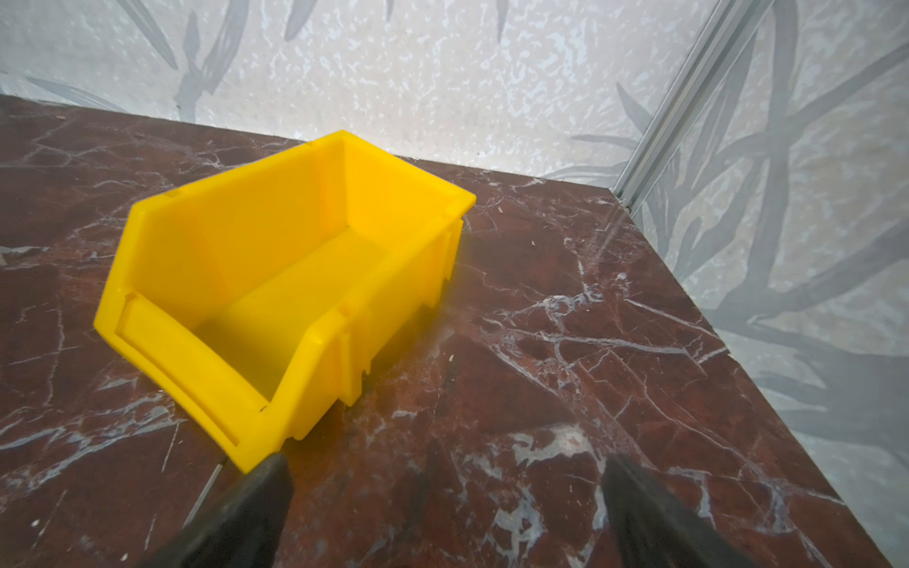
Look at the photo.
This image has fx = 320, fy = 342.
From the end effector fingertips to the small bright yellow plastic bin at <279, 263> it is 20.1 centimetres.
